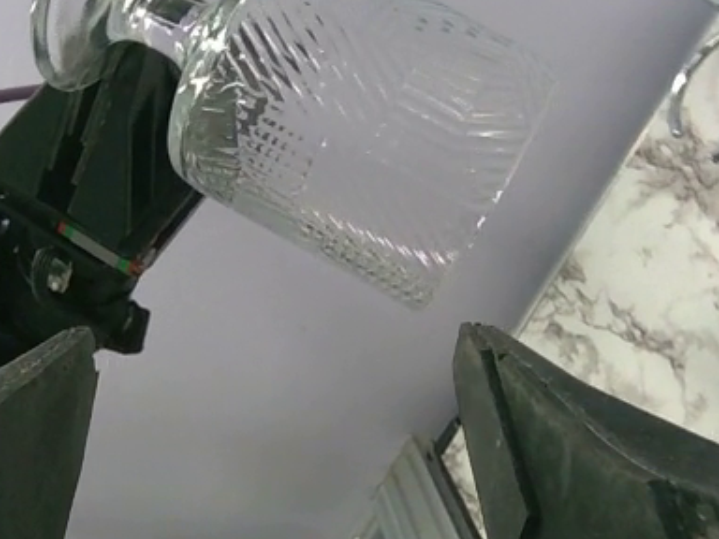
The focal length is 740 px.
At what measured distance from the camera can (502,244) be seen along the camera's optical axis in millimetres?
730

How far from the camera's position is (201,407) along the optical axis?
740 millimetres

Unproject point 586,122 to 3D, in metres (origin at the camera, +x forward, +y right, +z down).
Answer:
(0.697, 0.211, -0.138)

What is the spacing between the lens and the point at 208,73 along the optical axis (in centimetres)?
15.6

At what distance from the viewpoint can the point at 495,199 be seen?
0.507 ft

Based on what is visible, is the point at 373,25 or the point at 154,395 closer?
the point at 373,25

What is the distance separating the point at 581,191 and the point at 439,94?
59.3 cm

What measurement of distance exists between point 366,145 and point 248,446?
0.659m

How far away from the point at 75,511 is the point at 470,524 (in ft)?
1.345

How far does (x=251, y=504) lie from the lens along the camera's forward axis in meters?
0.799

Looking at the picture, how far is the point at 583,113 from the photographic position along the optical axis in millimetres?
692

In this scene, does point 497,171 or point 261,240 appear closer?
point 497,171

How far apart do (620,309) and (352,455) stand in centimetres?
33.5

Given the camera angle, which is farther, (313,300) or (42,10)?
(313,300)

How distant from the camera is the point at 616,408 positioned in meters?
0.101

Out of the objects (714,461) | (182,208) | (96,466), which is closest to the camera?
(714,461)

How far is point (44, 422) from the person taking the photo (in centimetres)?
11.8

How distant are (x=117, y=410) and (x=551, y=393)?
685mm

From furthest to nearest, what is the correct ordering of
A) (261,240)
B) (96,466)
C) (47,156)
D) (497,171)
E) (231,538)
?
(231,538) → (96,466) → (261,240) → (47,156) → (497,171)

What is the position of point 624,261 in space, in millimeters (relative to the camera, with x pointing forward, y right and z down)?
(621, 218, -7)

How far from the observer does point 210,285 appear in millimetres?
691

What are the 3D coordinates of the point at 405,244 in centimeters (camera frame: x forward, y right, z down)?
(16.1, 1.0, -0.6)

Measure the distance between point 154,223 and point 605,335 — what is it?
1.481 feet
